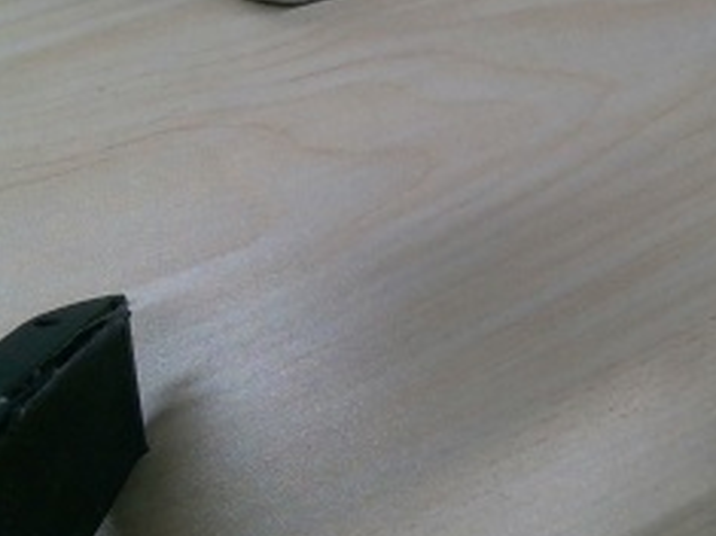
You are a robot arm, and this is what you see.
Where along the depth axis is the spot at <540, 202>, counting from the camera in centimetres? Just the number.

11.6

Where along the depth axis is the spot at <226, 229>, counting from the camera in centimetres? Just the number.

11.8

Where along the depth axis is the spot at <580, 363>, counting from the camera in centimetres? Just the number.

10.2

Where along the depth axis is the spot at <205, 132>, counting from the camera in centimetres? Just the number.

12.8

Where along the depth axis is the spot at <388, 470>, counting from the camera in centimetres? Just the number.

9.7

Where along the depth axis is the spot at <59, 31>, counting from the camera in centimetres? Just the number.

14.3

Tell me the distance from the camera to the spot at <641, 516>. Answer in centimetres. Just the number.

9.1

Estimate how far the spot at <388, 470> lies from the spot at <580, 363> in the physical scene. Answer in centimetres. Just the number.

3.4

